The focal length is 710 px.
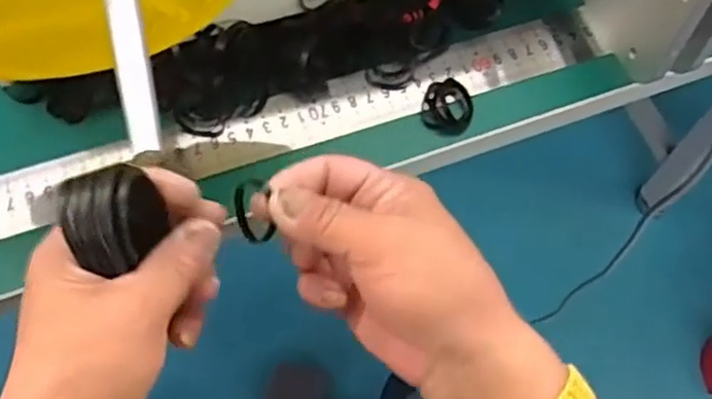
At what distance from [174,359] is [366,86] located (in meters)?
0.73

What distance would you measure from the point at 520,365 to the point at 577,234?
877 millimetres

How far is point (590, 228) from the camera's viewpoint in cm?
109.2

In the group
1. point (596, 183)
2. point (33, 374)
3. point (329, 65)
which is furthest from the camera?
point (596, 183)

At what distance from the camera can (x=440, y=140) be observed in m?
0.40

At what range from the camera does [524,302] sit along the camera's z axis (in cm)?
110.8

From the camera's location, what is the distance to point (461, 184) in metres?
1.13

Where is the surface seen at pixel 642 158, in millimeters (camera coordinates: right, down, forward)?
(424, -60, 1051)

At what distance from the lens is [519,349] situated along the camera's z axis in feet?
0.90

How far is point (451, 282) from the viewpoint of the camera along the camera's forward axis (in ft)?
0.86

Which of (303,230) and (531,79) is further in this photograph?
(531,79)

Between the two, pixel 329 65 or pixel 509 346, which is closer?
pixel 509 346

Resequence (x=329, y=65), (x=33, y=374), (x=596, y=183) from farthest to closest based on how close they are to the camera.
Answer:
(x=596, y=183) > (x=329, y=65) > (x=33, y=374)

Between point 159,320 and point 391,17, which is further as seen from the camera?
point 391,17

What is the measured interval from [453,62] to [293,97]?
0.311 ft

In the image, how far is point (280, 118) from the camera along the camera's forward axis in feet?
1.30

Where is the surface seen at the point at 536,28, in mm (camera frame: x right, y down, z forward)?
(110, -104, 433)

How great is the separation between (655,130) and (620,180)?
0.294 ft

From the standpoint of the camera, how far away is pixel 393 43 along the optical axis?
0.42m

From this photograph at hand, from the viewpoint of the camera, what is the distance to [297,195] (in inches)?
11.24

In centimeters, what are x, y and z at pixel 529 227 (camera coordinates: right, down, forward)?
(27.4, 4.5, 112.0)

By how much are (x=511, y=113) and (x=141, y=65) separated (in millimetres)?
248

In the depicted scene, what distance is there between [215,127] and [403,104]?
106mm
